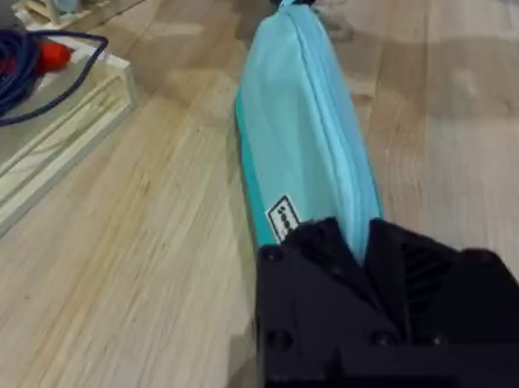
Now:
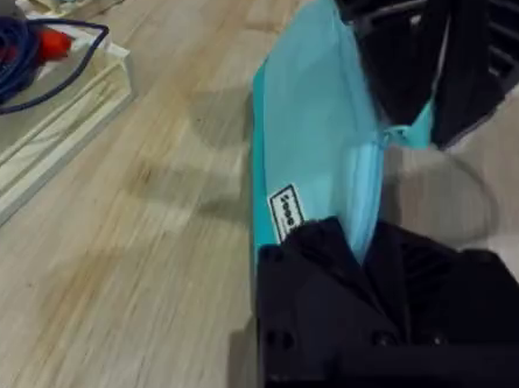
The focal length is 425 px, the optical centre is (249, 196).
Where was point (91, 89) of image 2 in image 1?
[91, 100]
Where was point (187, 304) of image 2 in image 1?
[186, 316]
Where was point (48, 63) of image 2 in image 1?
[48, 74]
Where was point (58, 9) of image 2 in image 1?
[58, 21]
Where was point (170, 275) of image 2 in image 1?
[170, 287]
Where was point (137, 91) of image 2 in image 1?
[136, 102]
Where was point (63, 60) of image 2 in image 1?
[63, 71]
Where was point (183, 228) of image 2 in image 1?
[183, 240]
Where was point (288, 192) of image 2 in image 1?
[284, 203]
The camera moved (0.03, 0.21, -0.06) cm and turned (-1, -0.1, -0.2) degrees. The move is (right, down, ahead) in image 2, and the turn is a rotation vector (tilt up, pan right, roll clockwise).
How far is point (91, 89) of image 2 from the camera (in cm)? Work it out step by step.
Same point in image 1: (91, 100)
Lens distortion: small
Without the rotation = (91, 100) rotated by (1, 0.1, 0.2) degrees = (92, 92)
Parallax in y = 92 - 89 = 3 px, too small to triangulate
Depth ≈ 31.1 cm
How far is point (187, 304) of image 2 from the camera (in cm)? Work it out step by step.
Same point in image 1: (186, 316)
Lens distortion: small
Without the rotation = (186, 316) rotated by (1, 0.1, 0.2) degrees = (187, 308)
Parallax in y = 308 - 304 = 4 px, too small to triangulate
Depth ≈ 24.8 cm
